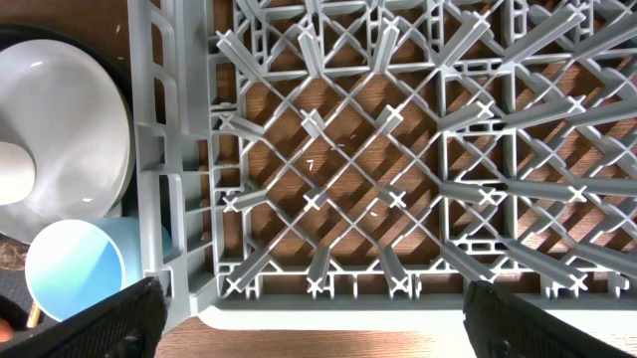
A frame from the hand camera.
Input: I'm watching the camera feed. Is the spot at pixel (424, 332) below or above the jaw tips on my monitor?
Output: The spot at pixel (424, 332) appears below the jaw tips in the photo.
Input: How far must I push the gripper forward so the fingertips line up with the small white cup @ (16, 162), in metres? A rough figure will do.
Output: 0.22 metres in the pointing direction.
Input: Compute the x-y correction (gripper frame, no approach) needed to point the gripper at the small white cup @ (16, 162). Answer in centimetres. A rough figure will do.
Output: Move the gripper 30 centimetres to the left and 5 centimetres down.
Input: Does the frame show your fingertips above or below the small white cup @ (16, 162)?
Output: In the frame, the fingertips are below the small white cup @ (16, 162).
